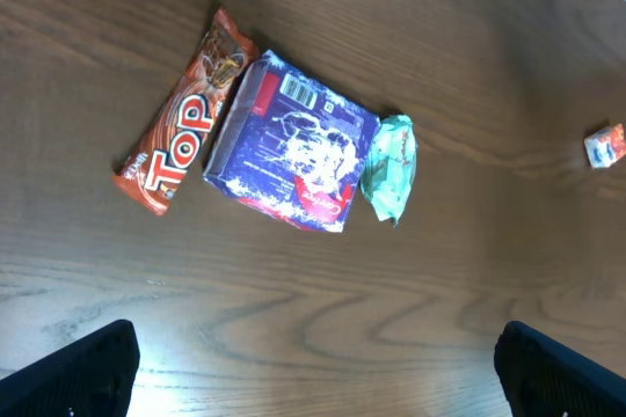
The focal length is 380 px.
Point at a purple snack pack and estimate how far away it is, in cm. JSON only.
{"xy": [291, 151], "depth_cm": 31.7}
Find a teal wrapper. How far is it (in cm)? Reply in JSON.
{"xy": [388, 174], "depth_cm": 38.2}
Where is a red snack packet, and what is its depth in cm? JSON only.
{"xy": [157, 163], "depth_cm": 30.3}
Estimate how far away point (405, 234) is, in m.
0.45
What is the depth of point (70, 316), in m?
0.30
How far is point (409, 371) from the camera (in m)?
0.46
